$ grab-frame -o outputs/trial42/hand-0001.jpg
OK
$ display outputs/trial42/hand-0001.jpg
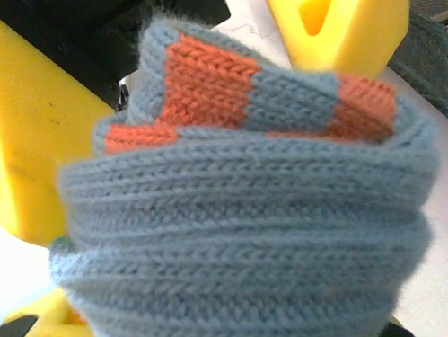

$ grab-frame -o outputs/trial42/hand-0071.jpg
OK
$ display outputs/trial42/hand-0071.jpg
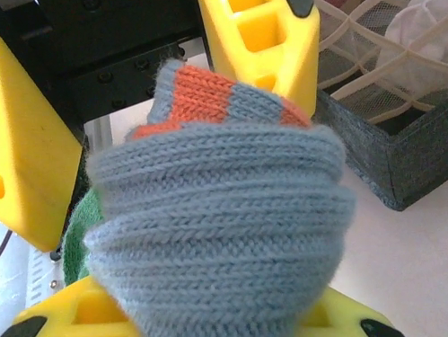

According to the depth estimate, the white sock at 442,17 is 10.6 inches from the camera.
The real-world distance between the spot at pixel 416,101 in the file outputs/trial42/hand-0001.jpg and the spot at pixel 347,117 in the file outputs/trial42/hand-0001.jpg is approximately 11.3 inches.
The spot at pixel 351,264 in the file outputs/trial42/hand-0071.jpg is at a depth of 11.5 inches.
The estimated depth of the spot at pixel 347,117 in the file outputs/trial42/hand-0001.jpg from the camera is 2.1 inches.
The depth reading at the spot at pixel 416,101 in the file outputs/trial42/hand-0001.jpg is 11.8 inches.
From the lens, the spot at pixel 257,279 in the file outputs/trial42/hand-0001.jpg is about 2.0 inches away.
